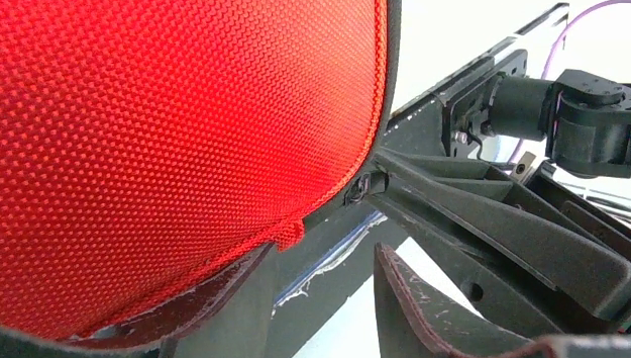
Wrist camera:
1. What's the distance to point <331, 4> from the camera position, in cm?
12.3 cm
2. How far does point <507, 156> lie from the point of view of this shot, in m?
0.543 m
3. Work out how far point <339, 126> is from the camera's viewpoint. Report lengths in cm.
14.4 cm
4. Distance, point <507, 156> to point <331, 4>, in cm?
48.4 cm
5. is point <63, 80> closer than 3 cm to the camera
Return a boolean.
false
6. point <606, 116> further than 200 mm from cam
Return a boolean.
true
